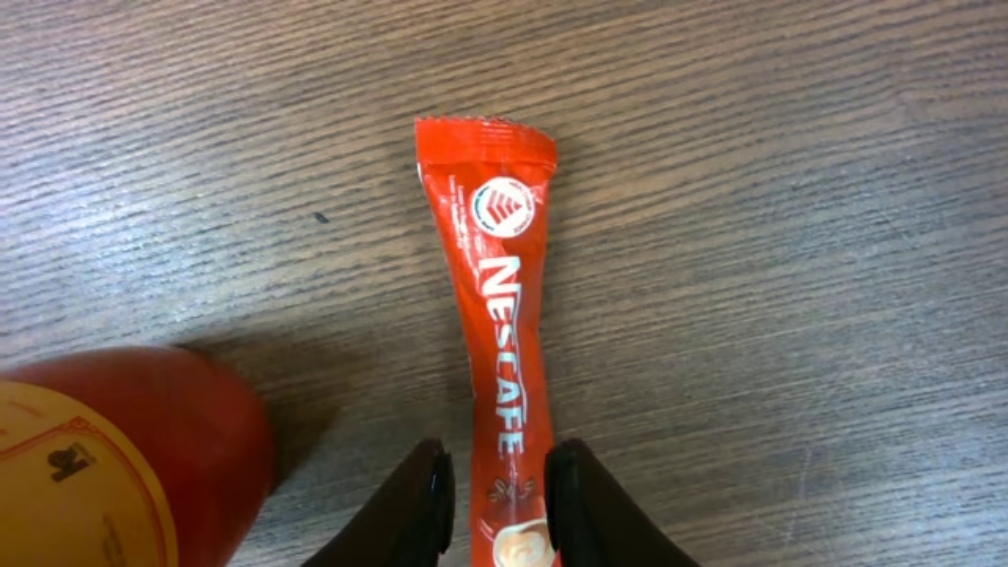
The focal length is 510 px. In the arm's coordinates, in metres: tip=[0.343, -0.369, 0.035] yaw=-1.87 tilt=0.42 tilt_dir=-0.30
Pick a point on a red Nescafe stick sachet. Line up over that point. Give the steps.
Red Nescafe stick sachet: at (501, 300)
Spot straight below the gripper: (500, 430)
Gap right in the picture ~ -0.001 m
Gap up in the picture ~ 0.029 m
Picture right, in the arm's axes = (cos(yaw), sin(yaw)) = (cos(-1.87), sin(-1.87)) = (-0.295, -0.956)
Picture up, in the arm's axes = (-sin(yaw), cos(yaw)) = (0.956, -0.295)
Move = gap right * picture right + gap up * picture up = -0.001 * (-0.295, -0.956) + 0.029 * (0.956, -0.295) = (0.028, -0.008) m
Goal = tip + move = (0.343, -0.369) + (0.028, -0.008) = (0.371, -0.377) m
Distance to move = sqrt(0.028**2 + (-0.008)**2) = 0.029 m
Lined up before moving (within 0.02 m)? 0.029 >= 0.02, so no
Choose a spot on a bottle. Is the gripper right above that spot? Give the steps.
Bottle: at (111, 457)
Spot straight below the gripper: (500, 430)
Gap right in the picture ~ -0.066 m
Gap up in the picture ~ 0.004 m
Picture right, in the arm's axes = (cos(yaw), sin(yaw)) = (cos(-1.87), sin(-1.87)) = (-0.295, -0.956)
Picture up, in the arm's axes = (-sin(yaw), cos(yaw)) = (0.956, -0.295)
Move = gap right * picture right + gap up * picture up = -0.066 * (-0.295, -0.956) + 0.004 * (0.956, -0.295) = (0.023, 0.062) m
Goal = tip + move = (0.343, -0.369) + (0.023, 0.062) = (0.366, -0.307) m
Distance to move = sqrt(0.023**2 + 0.062**2) = 0.066 m
Lined up (within 0.02 m)? 0.066 >= 0.02, so no
